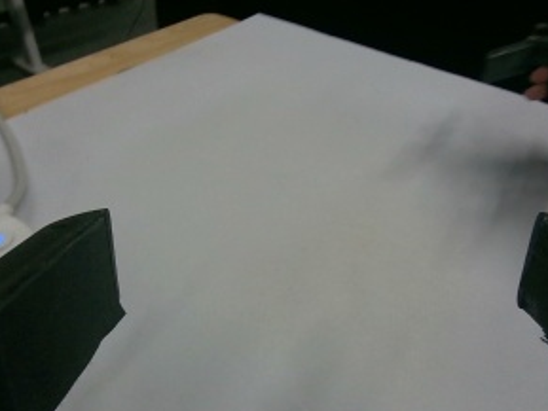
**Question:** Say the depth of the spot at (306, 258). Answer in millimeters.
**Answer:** Roughly 293 mm from the viewpoint.

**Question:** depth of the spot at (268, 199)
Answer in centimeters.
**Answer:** Its depth is about 33.6 cm.

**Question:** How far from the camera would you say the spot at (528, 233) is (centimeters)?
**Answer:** I'd estimate 33.3 cm.

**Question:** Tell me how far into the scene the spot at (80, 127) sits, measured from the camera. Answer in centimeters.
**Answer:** I'd say 38.4 cm.

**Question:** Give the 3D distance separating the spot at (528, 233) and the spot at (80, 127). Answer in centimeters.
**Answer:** About 40.3 cm apart.

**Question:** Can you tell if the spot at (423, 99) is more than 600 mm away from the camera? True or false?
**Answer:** False.

